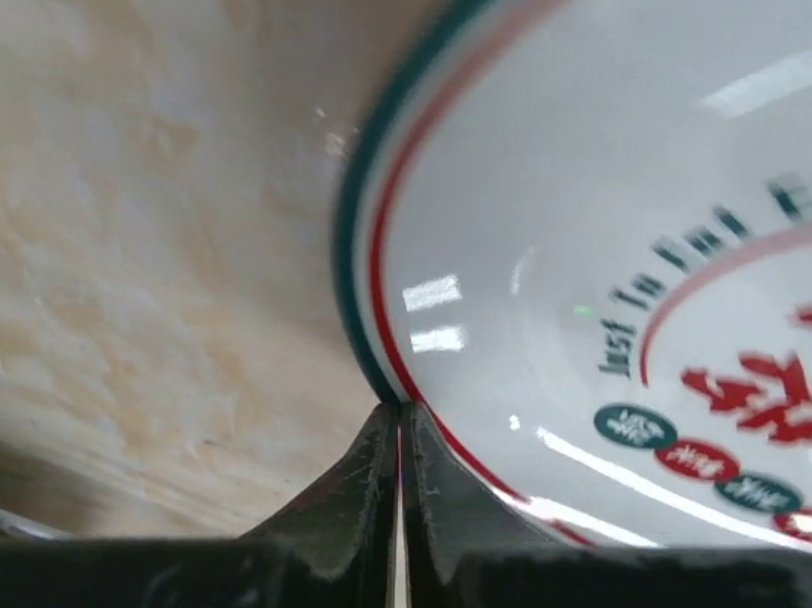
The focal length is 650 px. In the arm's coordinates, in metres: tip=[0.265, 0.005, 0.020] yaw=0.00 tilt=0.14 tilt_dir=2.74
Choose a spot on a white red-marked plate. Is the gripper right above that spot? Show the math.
White red-marked plate: at (693, 258)
Where the gripper would land: (403, 402)
Offset right in the image ~ 0.050 m
Offset up in the image ~ 0.052 m
Image right, in the arm's axes = (cos(yaw), sin(yaw)) = (cos(0.00), sin(0.00)) = (1.000, 0.000)
Image up, in the arm's axes = (-sin(yaw), cos(yaw)) = (0.000, 1.000)
Move = offset right * image right + offset up * image up = 0.050 * (1.000, 0.000) + 0.052 * (0.000, 1.000) = (0.050, 0.052) m
Goal = tip + move = (0.265, 0.005) + (0.050, 0.052) = (0.315, 0.057) m
Length of the move = sqrt(0.050**2 + 0.052**2) = 0.072 m
Lined up (within 0.02 m)? 0.072 >= 0.02, so no
